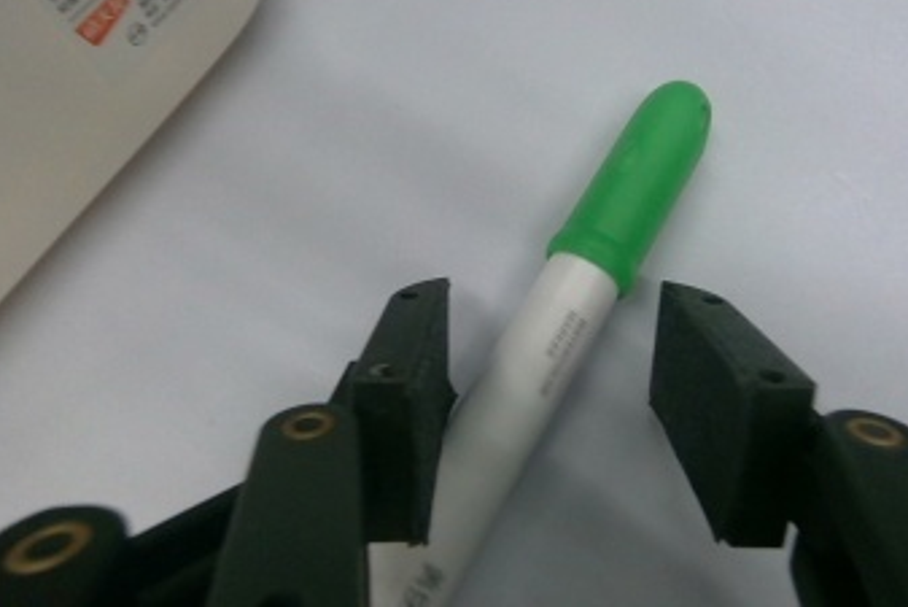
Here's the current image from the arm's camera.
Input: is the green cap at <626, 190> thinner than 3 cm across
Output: yep
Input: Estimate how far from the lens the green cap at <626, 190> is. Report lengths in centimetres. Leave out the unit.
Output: 11.2
